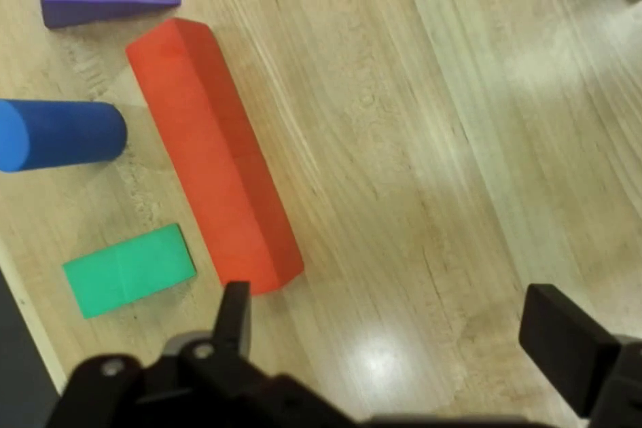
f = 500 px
To be in the horizontal centre of the wrist-camera image, the green block located at x=130, y=270 would need to be nudged to the right.
With respect to the long red block located at x=214, y=155, the upright blue cylinder is positioned to the left in the frame.
Sliding the upright blue cylinder over to the green block located at x=130, y=270 would move it in the image in this vertical direction: down.
